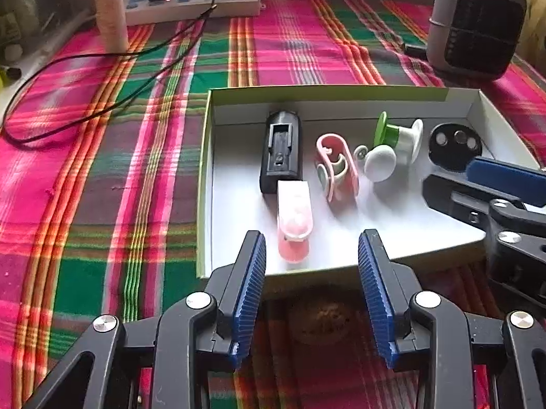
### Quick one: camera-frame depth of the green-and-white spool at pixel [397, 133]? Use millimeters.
223 millimeters

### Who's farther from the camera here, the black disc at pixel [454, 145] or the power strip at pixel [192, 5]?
the power strip

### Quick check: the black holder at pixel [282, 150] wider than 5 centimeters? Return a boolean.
false

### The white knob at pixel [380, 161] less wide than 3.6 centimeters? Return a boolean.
true

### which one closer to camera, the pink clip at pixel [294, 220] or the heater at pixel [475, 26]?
the pink clip

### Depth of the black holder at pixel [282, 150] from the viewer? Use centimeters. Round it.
20 centimeters

